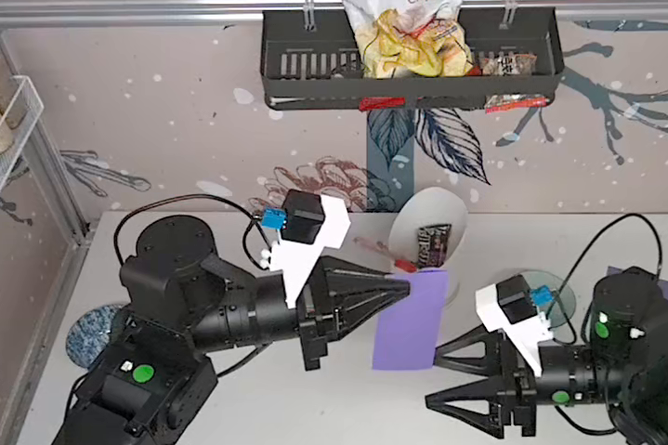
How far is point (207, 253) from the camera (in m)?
0.493
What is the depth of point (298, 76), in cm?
94.7
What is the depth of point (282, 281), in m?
0.565
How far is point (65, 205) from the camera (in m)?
1.220
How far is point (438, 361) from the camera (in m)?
0.696
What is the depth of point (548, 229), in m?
1.199
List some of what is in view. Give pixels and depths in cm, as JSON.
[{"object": "black hanging wire basket", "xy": [309, 58], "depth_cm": 96.1}]
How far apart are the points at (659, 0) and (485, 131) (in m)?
0.330
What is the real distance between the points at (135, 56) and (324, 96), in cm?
33.5
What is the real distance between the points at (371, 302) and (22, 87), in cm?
61.8
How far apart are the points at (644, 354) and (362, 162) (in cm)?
73.1
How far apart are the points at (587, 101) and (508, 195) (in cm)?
21.4
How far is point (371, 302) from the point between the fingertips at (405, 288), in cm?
3.3
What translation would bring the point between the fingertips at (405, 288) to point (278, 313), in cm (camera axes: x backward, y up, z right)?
4.1, -2.0, -10.7
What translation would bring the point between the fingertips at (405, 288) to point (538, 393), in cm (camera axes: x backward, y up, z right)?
-3.5, -9.9, 12.6
